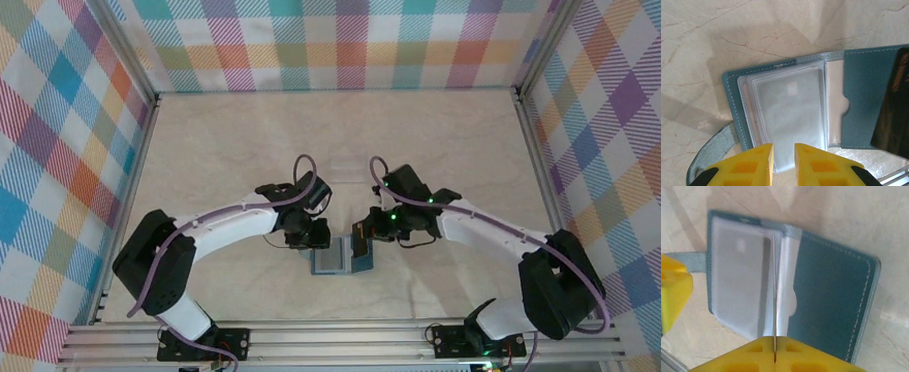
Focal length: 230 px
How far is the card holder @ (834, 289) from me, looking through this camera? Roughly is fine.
0.15 m
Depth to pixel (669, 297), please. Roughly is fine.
0.13 m
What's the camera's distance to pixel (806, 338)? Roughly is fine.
0.17 m
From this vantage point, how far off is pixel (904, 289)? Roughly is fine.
0.14 m
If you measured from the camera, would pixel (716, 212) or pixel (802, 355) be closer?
pixel (802, 355)
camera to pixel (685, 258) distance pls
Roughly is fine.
0.22 m
